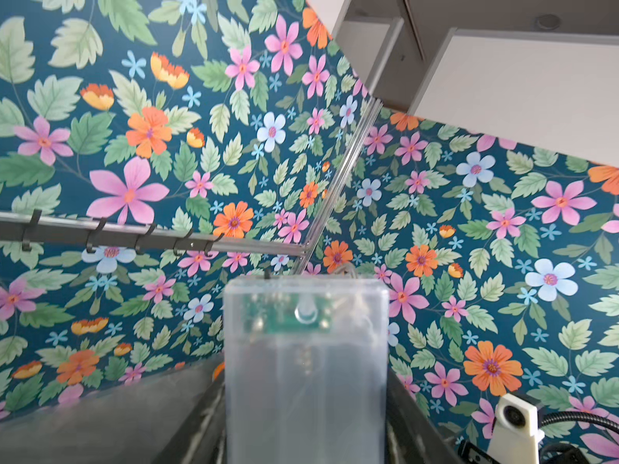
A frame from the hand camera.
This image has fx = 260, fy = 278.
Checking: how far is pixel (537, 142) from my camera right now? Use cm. 65.9 centimetres
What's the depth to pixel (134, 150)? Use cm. 45.8 centimetres
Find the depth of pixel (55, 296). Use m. 0.478 metres
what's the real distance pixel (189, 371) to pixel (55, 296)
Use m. 0.425 metres
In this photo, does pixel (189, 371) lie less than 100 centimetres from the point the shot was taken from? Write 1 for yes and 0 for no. 1
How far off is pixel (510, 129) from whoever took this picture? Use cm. 69.7 centimetres
